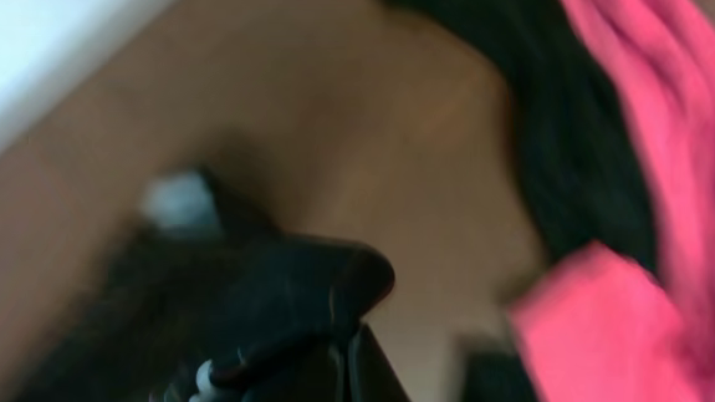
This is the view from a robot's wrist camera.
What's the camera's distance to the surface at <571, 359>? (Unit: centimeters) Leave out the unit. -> 33.3
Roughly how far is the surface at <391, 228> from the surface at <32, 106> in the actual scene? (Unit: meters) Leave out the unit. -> 0.405
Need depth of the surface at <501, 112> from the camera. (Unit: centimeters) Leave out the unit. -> 38.9
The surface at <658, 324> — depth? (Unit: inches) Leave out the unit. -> 13.0
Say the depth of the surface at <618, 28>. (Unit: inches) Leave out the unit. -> 14.1
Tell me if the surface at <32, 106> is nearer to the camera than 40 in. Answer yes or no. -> Yes.
